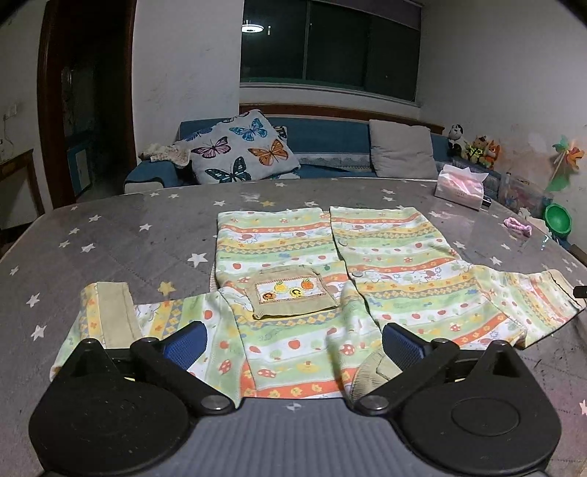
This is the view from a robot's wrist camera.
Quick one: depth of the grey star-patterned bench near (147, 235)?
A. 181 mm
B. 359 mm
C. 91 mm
B.
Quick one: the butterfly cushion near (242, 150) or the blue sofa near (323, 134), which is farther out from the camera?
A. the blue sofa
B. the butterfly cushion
A.
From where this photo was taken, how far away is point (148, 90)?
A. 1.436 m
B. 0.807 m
A.
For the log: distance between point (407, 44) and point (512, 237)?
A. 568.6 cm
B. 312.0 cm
B.
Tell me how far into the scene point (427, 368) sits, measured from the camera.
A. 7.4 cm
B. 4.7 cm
A.
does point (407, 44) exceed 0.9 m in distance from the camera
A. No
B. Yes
B.
